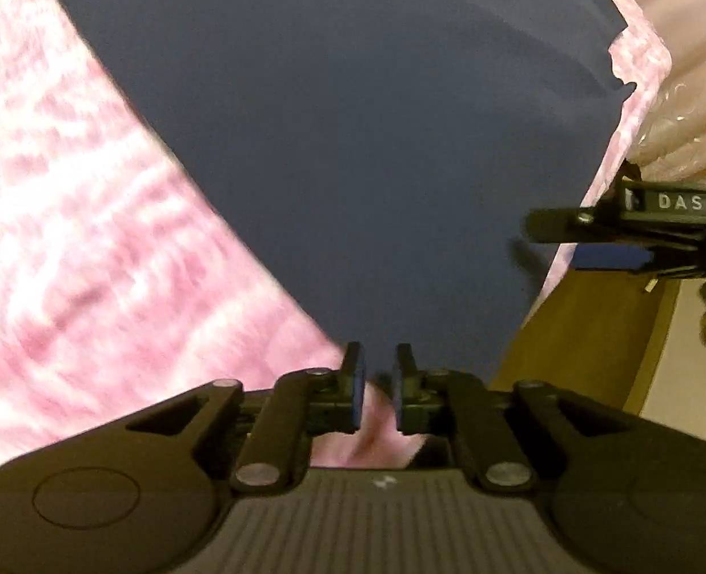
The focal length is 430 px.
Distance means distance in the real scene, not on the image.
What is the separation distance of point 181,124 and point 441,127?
0.154 meters

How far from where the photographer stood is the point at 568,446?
64 millimetres

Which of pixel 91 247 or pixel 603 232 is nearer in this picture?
pixel 91 247

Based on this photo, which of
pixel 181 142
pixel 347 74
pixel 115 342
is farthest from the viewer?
pixel 347 74

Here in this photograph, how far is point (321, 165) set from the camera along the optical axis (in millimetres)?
209

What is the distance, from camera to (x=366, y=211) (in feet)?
0.697

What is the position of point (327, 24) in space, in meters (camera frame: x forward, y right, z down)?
(0.236, -0.019, -0.169)

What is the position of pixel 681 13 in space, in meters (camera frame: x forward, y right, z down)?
(0.872, 1.092, -0.900)

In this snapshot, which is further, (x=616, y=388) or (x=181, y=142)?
(x=616, y=388)

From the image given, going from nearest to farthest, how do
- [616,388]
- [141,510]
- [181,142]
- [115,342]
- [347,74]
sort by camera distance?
[141,510] < [115,342] < [181,142] < [347,74] < [616,388]

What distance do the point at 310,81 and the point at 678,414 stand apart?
1372mm

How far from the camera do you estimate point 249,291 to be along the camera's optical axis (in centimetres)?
17.7

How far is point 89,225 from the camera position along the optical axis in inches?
6.02

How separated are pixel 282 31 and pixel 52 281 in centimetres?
19.0

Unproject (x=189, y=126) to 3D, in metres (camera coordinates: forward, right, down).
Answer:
(0.188, -0.082, -0.077)

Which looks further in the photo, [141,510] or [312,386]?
[312,386]

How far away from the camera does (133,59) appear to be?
0.605ft

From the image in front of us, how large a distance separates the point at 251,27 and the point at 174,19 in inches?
1.92

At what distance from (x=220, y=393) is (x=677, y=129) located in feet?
5.917

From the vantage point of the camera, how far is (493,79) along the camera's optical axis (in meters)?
0.282

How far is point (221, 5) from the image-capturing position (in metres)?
0.212

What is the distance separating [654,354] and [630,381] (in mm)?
134

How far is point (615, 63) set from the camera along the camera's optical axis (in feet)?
1.317
